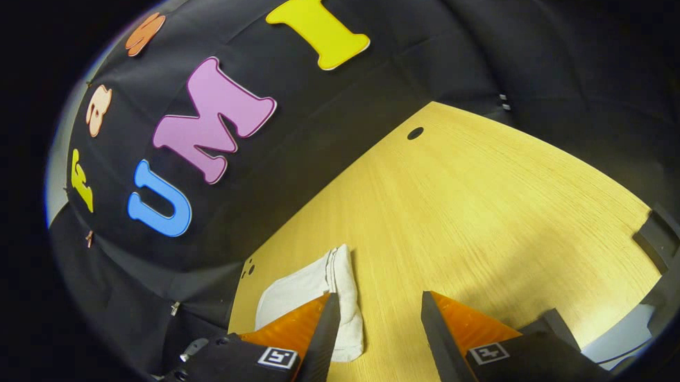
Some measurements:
**The point at 201,150 and the point at 434,246: which one is nearer to the camera?**
point at 434,246

**Work out which of the point at 420,96 and the point at 419,150 is closer to the camera.**
point at 419,150

**Is the point at 482,328 or the point at 296,249 the nearer one?**
point at 482,328

**What is the depth value of the point at 337,98 in cm? Digits only.**
62.0

**Report the point-to-point distance between the point at 296,249 and the point at 201,150. I need it in cm. Digits only.**
48.4

**What distance is there between the point at 337,98 and the point at 482,328 in cm? Digits only.**
67.9

**Estimate the true distance between the point at 419,150 and the point at 434,246. I need it in cm. Digits only.**
30.0

